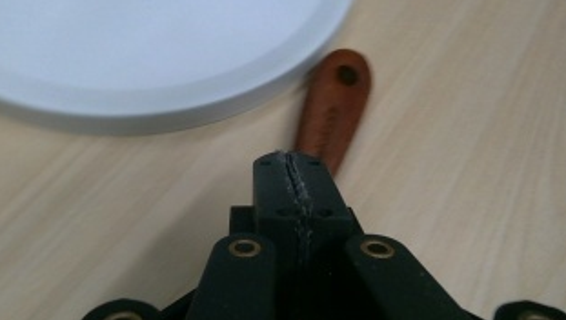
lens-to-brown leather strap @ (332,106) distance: 15.0 centimetres
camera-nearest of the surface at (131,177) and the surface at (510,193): the surface at (131,177)
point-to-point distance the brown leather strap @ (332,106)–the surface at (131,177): 7.7 centimetres
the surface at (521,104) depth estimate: 18.2 centimetres
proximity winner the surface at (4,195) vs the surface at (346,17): the surface at (4,195)
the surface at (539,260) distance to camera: 14.9 centimetres
